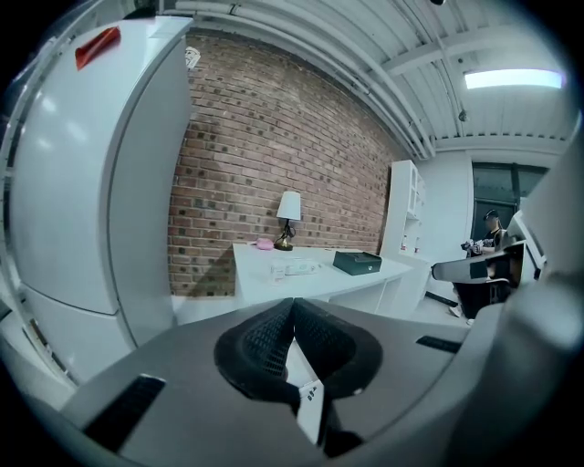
Tell me how far it is between point <235, 178> and point <197, 272>.
A) 673 millimetres
B) 307 millimetres
A
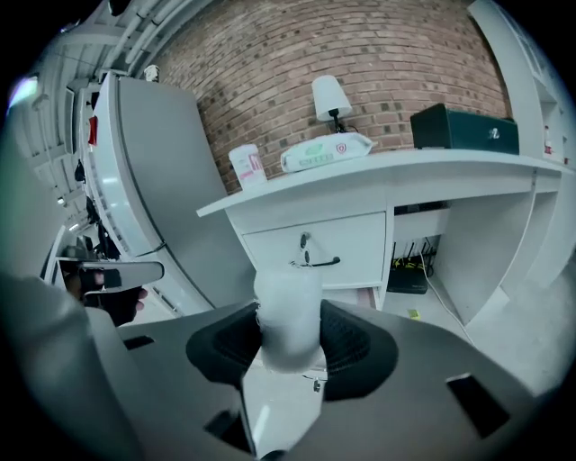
Tell me how far it is between point <311, 339> and point <304, 130>.
A) 1561 millimetres
B) 239 millimetres
C) 835 millimetres
D) 447 millimetres
C
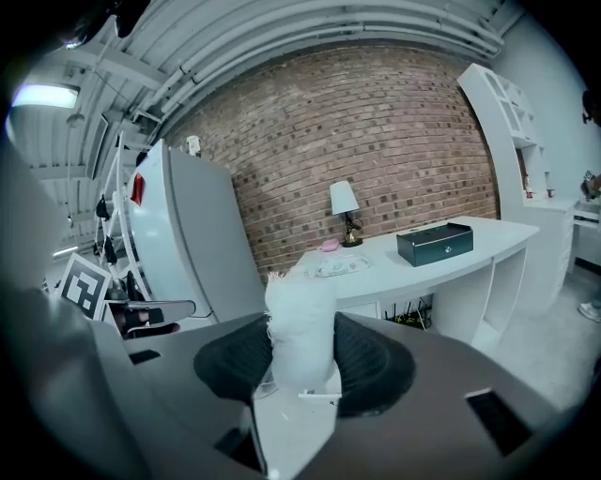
Tell me how far it is between point <378, 148> and point <403, 187>.
A) 489 millimetres
B) 1141 millimetres
C) 320 millimetres
D) 747 millimetres
C
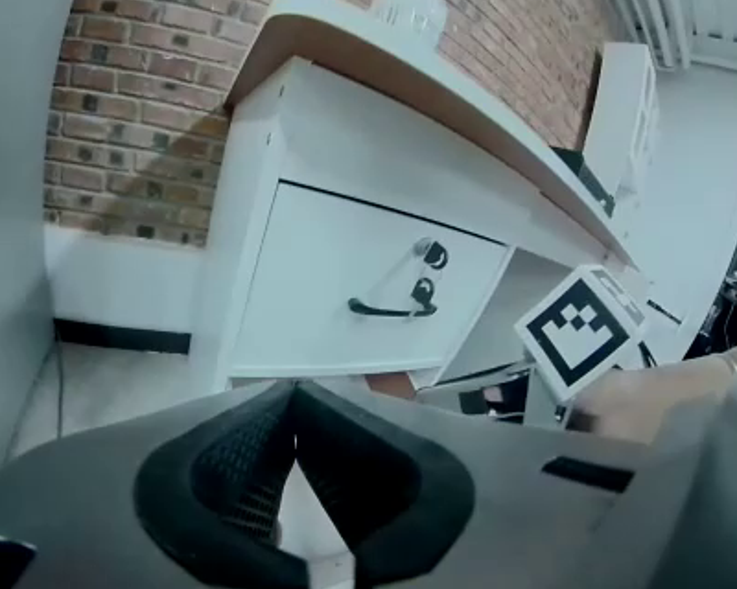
Tell me how far it is between point <120, 203> and point <338, 94>.
A) 457 millimetres
B) 686 millimetres
C) 305 millimetres
D) 203 millimetres
B
